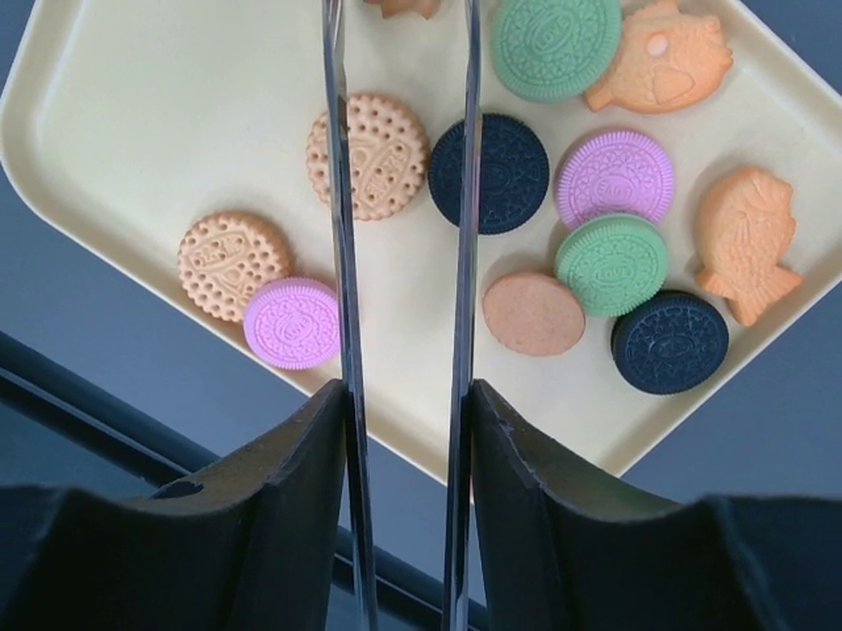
The correct sideways move for the gripper to line up with the tray @ <155, 115> is to the left.
With respect to the round orange cookie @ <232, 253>, the fingertips show up on the right side of the frame.
Considering only the image's vertical axis, the way the tray @ <155, 115> lies from the round orange cookie is up.
